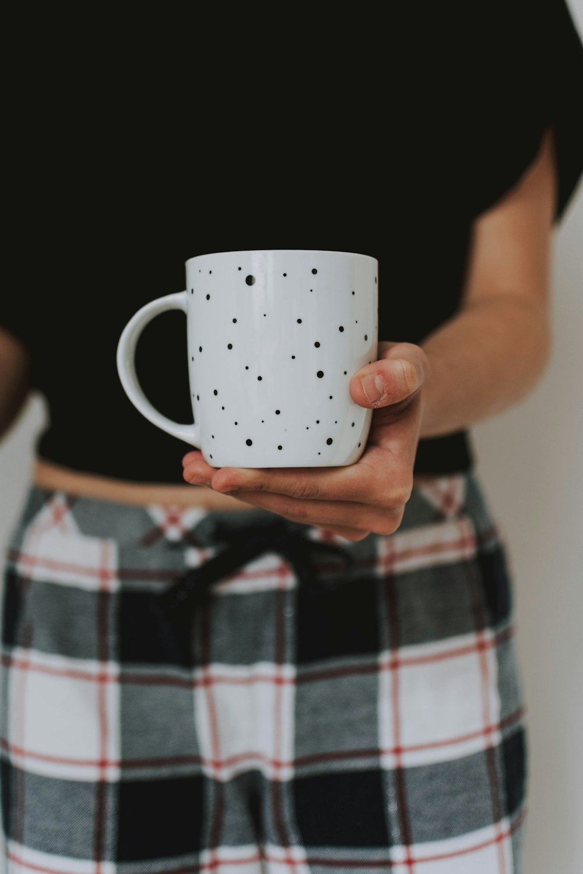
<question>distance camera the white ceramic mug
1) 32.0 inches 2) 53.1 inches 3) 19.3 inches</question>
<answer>3)</answer>
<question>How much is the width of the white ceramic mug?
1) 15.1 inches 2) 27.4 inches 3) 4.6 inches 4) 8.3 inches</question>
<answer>3)</answer>
